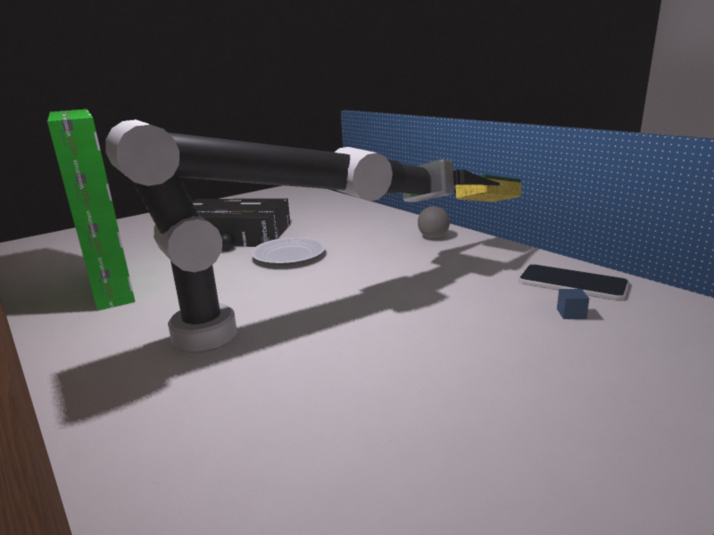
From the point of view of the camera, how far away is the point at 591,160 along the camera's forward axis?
1.04 meters

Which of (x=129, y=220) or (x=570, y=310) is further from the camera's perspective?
(x=129, y=220)

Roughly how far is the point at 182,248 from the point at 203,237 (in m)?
0.03

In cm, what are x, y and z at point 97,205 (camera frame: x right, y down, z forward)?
(-39.1, -9.3, 77.4)

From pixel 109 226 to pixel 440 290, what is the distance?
0.53 metres

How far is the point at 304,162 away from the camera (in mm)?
685

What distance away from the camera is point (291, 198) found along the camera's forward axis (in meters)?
1.44

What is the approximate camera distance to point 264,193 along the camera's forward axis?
1.51 m

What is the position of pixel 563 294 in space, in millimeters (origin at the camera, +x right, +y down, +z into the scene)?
(293, 39, 728)

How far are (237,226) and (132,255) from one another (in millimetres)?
225

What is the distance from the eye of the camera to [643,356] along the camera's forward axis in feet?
2.08

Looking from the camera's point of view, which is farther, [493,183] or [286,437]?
[493,183]

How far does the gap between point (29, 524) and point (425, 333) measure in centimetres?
57.0

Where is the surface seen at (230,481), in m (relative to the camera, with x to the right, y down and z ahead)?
(-0.116, 0.198, 0.473)

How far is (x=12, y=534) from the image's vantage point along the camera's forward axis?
17.3 cm

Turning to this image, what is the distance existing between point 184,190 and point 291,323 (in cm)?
24.4

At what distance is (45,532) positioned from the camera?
0.568 feet

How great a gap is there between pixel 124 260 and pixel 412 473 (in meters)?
0.58

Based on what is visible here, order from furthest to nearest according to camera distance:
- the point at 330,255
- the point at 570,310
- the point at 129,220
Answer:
the point at 129,220 > the point at 330,255 > the point at 570,310

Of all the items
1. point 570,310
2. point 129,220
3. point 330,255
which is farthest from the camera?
point 129,220

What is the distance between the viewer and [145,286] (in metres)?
0.91

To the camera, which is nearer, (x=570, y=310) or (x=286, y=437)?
(x=286, y=437)

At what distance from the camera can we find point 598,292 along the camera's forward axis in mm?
784
